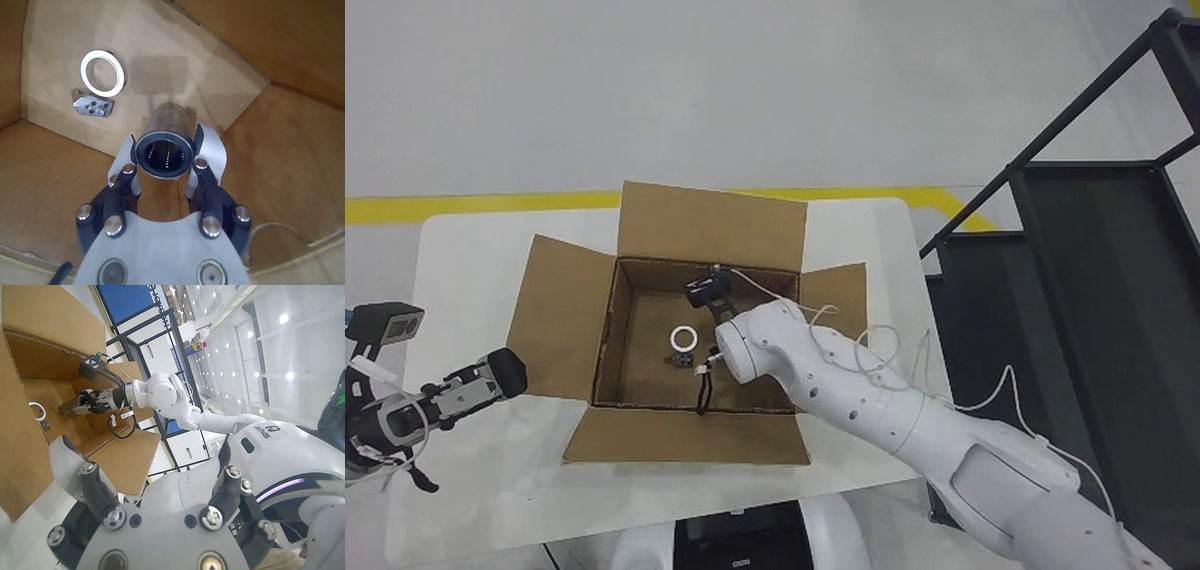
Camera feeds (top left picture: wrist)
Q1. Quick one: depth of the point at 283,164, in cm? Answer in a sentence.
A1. Its depth is about 10.7 cm.

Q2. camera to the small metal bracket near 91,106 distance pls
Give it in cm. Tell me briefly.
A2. About 15.6 cm from the camera.

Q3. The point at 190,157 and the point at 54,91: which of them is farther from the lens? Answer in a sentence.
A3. It's the point at 54,91.

